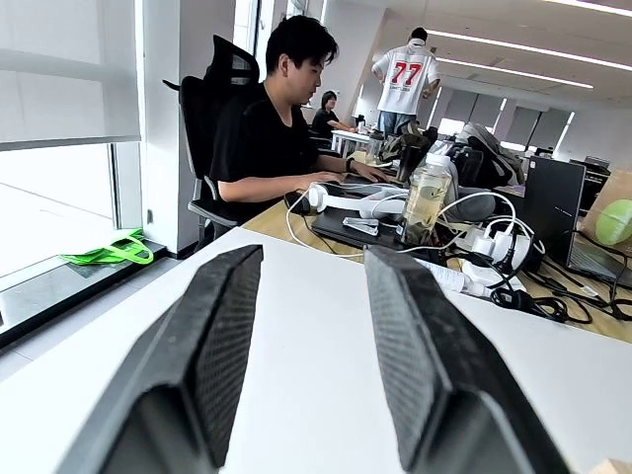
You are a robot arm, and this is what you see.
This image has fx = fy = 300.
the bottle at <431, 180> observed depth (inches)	22
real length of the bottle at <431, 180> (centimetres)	18
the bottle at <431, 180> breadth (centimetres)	7
